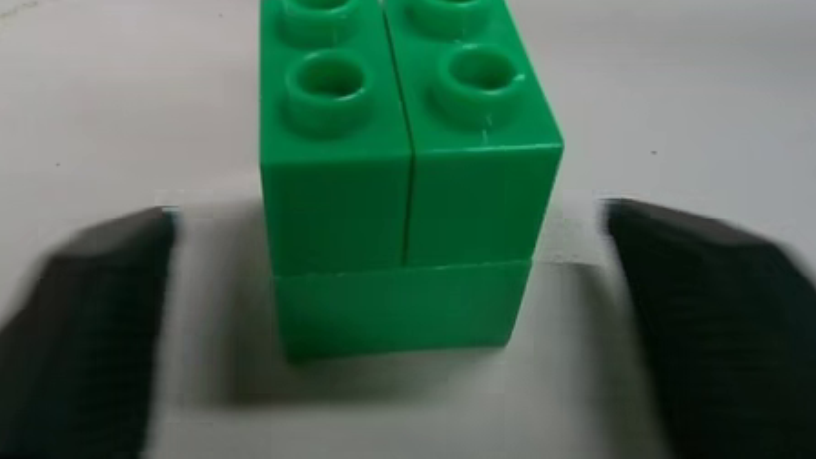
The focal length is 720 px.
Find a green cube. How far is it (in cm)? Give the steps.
Pixel: (485, 135)
Edges: (406, 120), (548, 108)
Span in pixels = sqrt((548 - 406)^2 + (120 - 108)^2) = 143 px
Real span: about 1.7 cm
Distance from the camera = focal length * real span / span in pixels = 720 * 1.7 / 143 = 8.6 cm
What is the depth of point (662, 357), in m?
0.085
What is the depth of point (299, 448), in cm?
9.1
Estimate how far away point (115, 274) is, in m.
0.082
